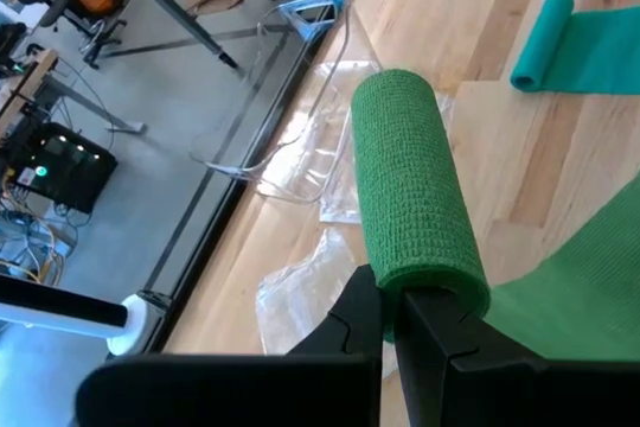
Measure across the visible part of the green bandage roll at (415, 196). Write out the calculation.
Actual size ≈ 3.0 cm
Edge pixels: (360, 210), (458, 187)
Size in the image = √((458 − 360)² + (210 − 187)²) = 101 px
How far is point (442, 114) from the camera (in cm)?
44.4
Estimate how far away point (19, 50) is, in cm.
259.8
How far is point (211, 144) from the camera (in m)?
2.341
